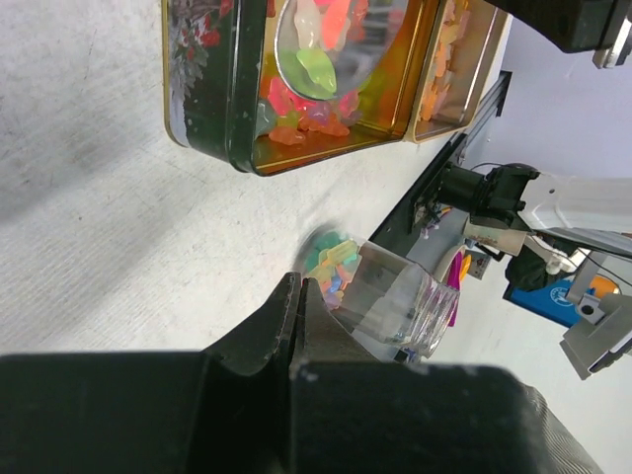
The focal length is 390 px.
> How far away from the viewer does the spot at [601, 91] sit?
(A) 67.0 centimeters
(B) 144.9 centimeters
A
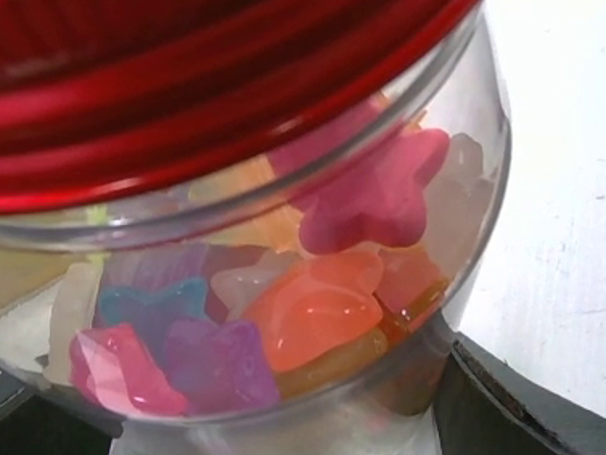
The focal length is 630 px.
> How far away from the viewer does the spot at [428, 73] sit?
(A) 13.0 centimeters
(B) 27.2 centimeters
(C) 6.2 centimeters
C
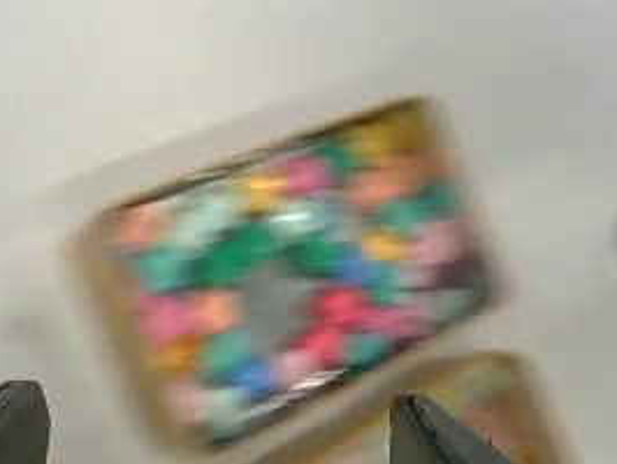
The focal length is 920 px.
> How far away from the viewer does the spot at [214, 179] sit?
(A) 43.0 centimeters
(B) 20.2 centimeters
A
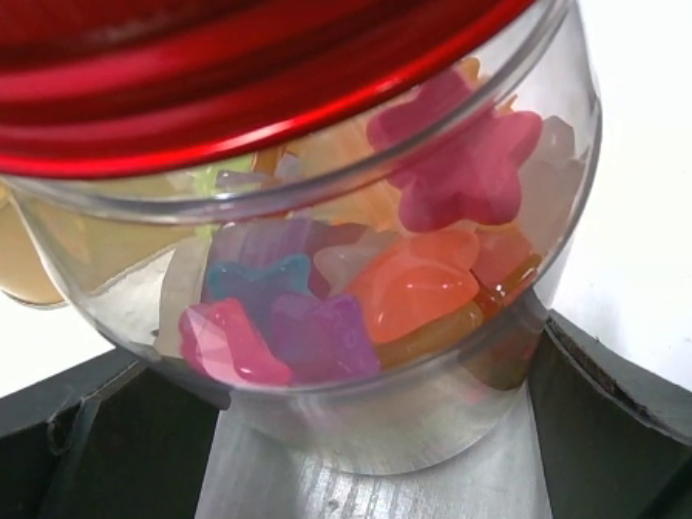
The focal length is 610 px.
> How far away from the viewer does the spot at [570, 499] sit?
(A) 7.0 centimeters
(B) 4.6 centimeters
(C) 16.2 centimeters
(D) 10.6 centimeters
D
